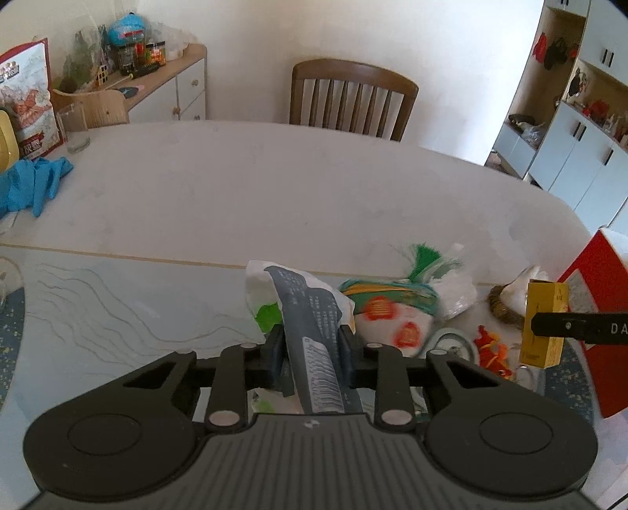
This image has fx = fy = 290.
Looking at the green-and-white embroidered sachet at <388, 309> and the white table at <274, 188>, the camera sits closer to the green-and-white embroidered sachet.
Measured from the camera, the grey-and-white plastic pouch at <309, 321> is 130mm away.
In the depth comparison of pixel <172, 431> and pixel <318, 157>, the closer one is pixel <172, 431>.
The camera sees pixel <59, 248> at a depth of 235mm.
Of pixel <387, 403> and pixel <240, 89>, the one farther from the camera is pixel <240, 89>.
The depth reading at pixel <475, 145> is 1151mm.
